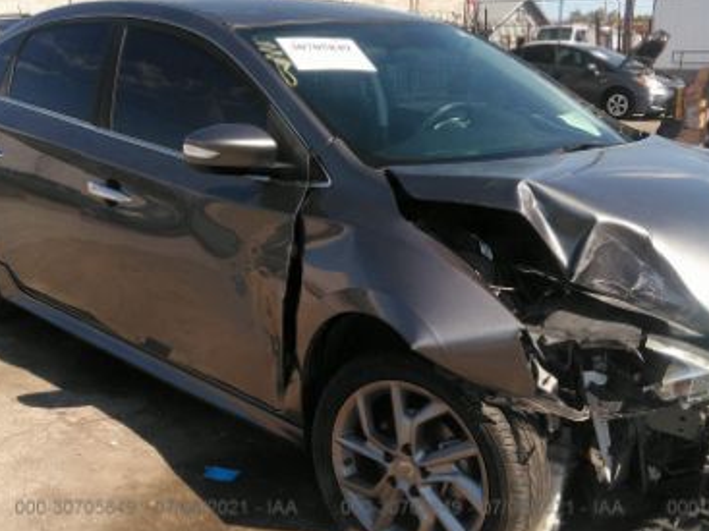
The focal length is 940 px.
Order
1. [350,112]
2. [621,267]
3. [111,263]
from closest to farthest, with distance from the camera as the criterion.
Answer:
[621,267], [350,112], [111,263]

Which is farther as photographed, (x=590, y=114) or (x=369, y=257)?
(x=590, y=114)

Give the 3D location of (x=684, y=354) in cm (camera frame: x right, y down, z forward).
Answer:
(91, 24, 261)

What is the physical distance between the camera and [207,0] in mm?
3981

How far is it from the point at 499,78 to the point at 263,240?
1.40 m

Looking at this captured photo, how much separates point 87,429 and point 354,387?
151 cm

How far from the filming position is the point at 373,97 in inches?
134

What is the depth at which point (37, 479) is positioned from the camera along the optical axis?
347 centimetres

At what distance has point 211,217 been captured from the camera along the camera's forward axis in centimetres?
331

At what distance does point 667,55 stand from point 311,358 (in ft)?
118

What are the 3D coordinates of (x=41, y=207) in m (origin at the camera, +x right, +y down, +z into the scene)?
(-1.42, -0.26, 4.23)

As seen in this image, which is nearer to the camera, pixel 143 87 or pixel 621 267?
pixel 621 267

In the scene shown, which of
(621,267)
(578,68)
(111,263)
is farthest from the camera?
(578,68)

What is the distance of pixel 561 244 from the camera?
273 centimetres

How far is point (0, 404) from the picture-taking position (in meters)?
4.13

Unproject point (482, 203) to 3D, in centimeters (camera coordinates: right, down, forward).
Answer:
(37, -18, 276)

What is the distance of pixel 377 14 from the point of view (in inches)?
159

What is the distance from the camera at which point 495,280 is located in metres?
2.81

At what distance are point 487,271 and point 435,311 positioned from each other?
0.25m

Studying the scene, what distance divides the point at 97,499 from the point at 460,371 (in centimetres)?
152

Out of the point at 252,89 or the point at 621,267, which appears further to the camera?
the point at 252,89

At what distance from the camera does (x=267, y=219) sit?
313cm

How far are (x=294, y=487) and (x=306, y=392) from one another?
541 millimetres
